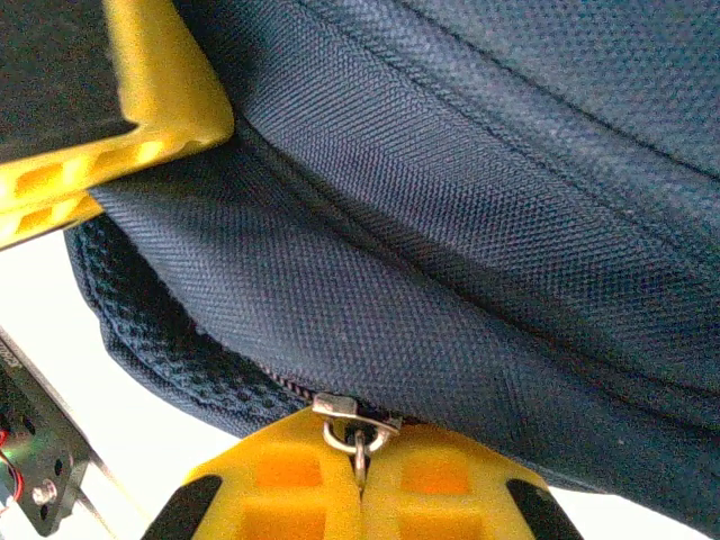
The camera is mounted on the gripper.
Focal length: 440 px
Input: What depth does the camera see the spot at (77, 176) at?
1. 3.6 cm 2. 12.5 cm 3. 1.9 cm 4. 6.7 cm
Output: 4
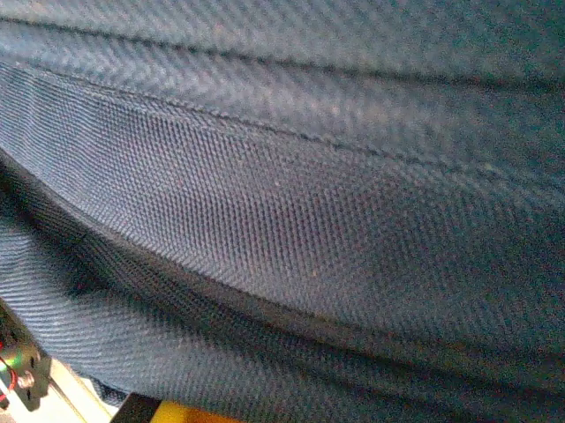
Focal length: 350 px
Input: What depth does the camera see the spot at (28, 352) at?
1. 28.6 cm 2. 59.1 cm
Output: 1
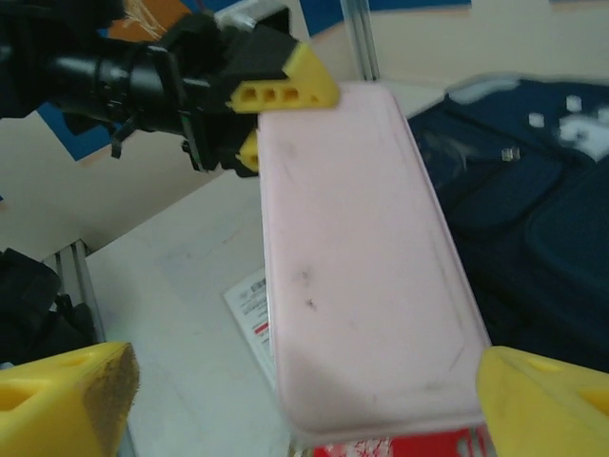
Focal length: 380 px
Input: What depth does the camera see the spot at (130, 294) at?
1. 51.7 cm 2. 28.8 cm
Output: 1
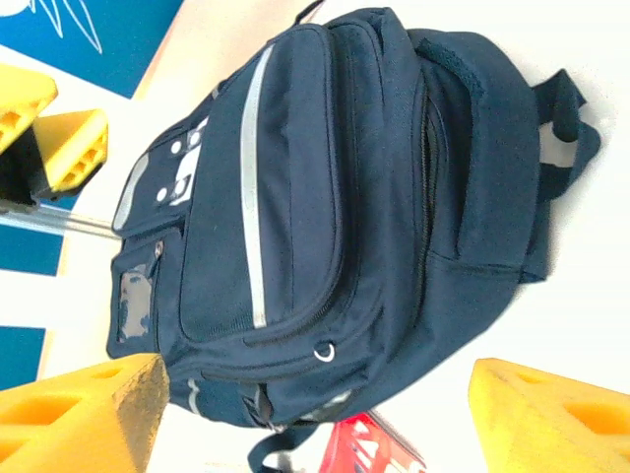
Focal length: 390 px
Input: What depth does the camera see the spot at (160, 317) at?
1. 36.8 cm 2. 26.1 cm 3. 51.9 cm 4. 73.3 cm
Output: 1
